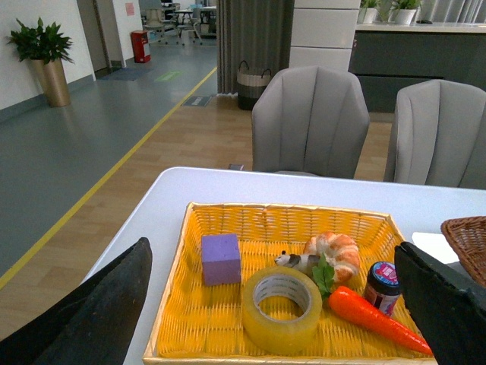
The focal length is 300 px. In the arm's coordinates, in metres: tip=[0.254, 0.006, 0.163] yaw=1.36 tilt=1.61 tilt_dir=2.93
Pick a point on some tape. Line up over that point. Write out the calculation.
Tape: at (282, 338)
Spot straight below the gripper: below the image
Gap right in the image ≈ 0.050 m
Gap up in the image ≈ 0.166 m
Image right, in the arm's axes = (cos(yaw), sin(yaw)) = (cos(1.36), sin(1.36)) = (0.209, 0.978)
Image up, in the arm's axes = (-sin(yaw), cos(yaw)) = (-0.978, 0.209)
Move = gap right * image right + gap up * image up = 0.050 * (0.209, 0.978) + 0.166 * (-0.978, 0.209) = (-0.152, 0.084) m
Goal = tip + move = (0.254, 0.006) + (-0.152, 0.084) = (0.102, 0.090) m
Distance to move = sqrt((-0.152)^2 + 0.084^2) = 0.174 m
Lined up already (within 0.02 m)? 0.174 >= 0.02, so no
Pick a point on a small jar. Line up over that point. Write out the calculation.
Small jar: at (382, 290)
Spot straight below the gripper: below the image
Gap right in the image ≈ 0.189 m
Gap up in the image ≈ 0.215 m
Image right, in the arm's axes = (cos(yaw), sin(yaw)) = (cos(1.36), sin(1.36)) = (0.209, 0.978)
Image up, in the arm's axes = (-sin(yaw), cos(yaw)) = (-0.978, 0.209)
Move = gap right * image right + gap up * image up = 0.189 * (0.209, 0.978) + 0.215 * (-0.978, 0.209) = (-0.171, 0.230) m
Goal = tip + move = (0.254, 0.006) + (-0.171, 0.230) = (0.083, 0.236) m
Distance to move = sqrt((-0.171)^2 + 0.230^2) = 0.287 m
Lined up already (within 0.02 m)? 0.287 >= 0.02, so no
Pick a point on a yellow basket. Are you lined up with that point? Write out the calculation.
Yellow basket: at (198, 328)
Spot straight below the gripper: below the image
Gap right in the image ≈ -0.062 m
Gap up in the image ≈ 0.208 m
Image right, in the arm's axes = (cos(yaw), sin(yaw)) = (cos(1.36), sin(1.36)) = (0.209, 0.978)
Image up, in the arm's axes = (-sin(yaw), cos(yaw)) = (-0.978, 0.209)
Move = gap right * image right + gap up * image up = -0.062 * (0.209, 0.978) + 0.208 * (-0.978, 0.209) = (-0.216, -0.017) m
Goal = tip + move = (0.254, 0.006) + (-0.216, -0.017) = (0.038, -0.011) m
Distance to move = sqrt((-0.216)^2 + (-0.017)^2) = 0.217 m
Lined up (within 0.02 m)? 0.217 >= 0.02, so no
